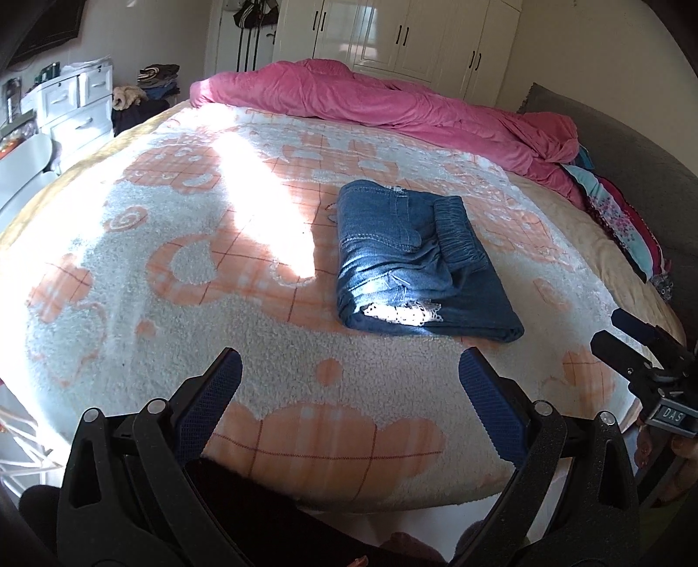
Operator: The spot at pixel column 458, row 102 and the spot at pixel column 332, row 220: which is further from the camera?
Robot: spot at pixel column 458, row 102
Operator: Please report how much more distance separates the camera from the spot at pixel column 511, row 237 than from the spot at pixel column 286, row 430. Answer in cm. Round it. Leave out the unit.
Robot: 24
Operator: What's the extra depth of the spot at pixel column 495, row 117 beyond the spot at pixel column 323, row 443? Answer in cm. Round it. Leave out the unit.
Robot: 72
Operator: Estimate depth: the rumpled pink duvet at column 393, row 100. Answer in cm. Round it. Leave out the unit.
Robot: 72
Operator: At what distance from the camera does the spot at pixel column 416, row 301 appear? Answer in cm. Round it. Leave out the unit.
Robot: 21
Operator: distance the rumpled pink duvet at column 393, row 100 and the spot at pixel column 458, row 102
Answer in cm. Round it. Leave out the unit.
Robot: 32
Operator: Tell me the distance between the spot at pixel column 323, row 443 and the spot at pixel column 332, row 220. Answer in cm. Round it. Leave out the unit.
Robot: 24
